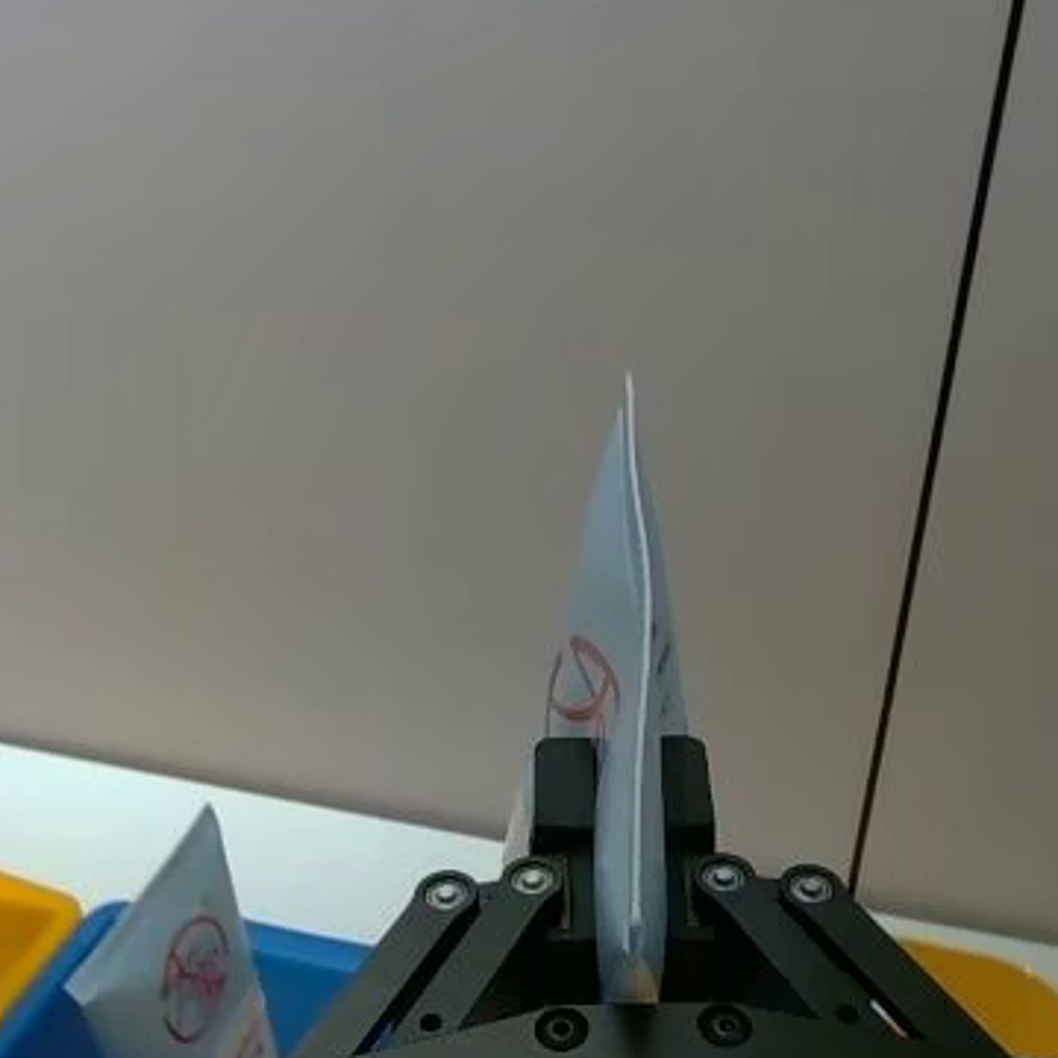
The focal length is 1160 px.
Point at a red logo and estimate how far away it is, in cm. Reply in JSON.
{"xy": [198, 950], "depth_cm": 33.8}
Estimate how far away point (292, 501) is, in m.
0.500
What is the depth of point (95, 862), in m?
0.586
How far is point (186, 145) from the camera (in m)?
0.420
